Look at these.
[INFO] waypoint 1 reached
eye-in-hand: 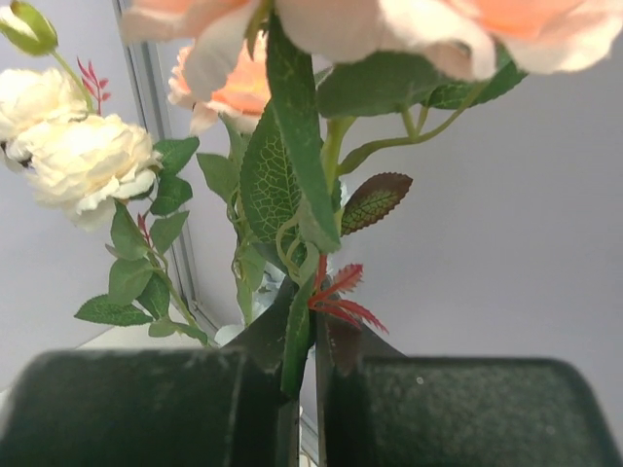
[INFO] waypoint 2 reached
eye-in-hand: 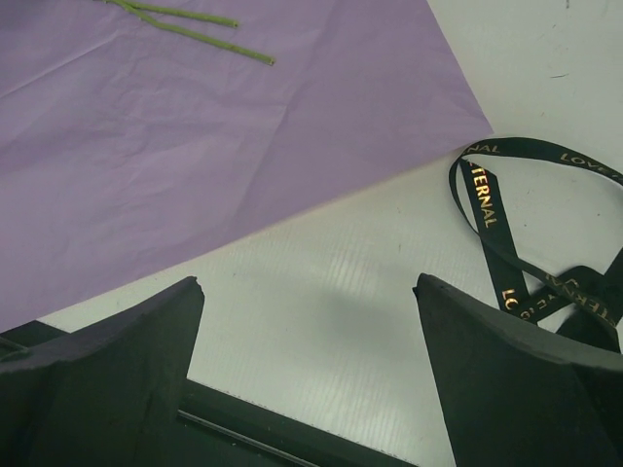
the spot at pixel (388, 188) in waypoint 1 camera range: 12.2 centimetres
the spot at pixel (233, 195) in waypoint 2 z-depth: 36.2 centimetres
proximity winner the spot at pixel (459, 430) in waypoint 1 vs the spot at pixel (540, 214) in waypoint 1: the spot at pixel (459, 430) in waypoint 1
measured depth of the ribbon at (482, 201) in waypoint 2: 31.9 centimetres
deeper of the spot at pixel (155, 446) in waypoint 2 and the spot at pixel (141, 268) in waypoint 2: the spot at pixel (141, 268) in waypoint 2
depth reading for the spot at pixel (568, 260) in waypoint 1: 24.3 centimetres
